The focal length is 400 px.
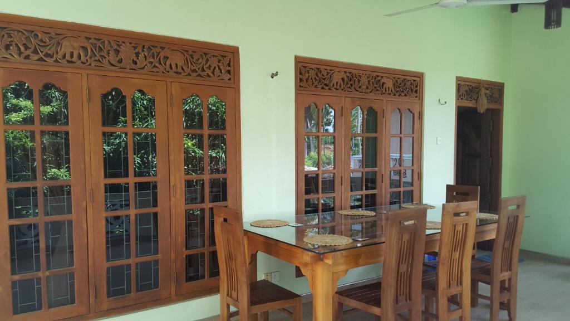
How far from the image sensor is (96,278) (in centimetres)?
293

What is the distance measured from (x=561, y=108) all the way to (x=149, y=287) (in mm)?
5251

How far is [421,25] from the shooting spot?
4.69 m

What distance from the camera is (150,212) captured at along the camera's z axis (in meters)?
3.14

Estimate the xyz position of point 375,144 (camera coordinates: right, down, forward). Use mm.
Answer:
(1005, -182, 4438)

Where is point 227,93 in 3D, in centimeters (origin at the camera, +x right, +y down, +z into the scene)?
(-50, -58, 347)

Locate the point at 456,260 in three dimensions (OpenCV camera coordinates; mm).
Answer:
(1228, 717, 2865)

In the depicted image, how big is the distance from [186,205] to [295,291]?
138 cm

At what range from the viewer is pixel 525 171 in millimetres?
5457

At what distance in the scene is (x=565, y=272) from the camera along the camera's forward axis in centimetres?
464

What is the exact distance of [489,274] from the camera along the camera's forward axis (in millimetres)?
3209

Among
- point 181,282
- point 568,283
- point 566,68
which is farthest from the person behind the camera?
point 566,68

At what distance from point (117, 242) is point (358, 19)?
3158 mm

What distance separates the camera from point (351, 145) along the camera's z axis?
13.9ft

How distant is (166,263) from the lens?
321cm

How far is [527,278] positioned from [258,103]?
3559 mm

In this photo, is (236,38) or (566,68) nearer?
(236,38)

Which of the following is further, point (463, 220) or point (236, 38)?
point (236, 38)

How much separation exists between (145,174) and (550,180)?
5025 mm

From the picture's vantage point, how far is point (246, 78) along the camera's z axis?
3.54 m

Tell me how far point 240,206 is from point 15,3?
220cm

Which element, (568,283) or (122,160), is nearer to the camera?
(122,160)

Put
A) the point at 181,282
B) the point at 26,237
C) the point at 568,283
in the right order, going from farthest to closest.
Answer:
the point at 568,283 → the point at 181,282 → the point at 26,237
